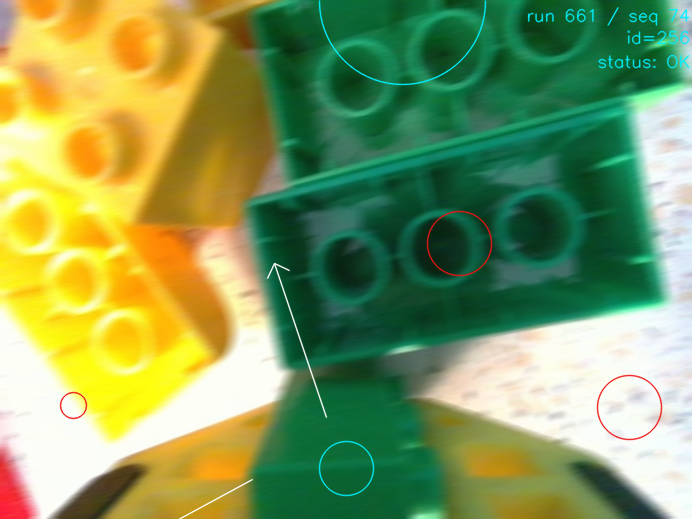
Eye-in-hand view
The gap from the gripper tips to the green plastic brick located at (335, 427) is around 4 centimetres.
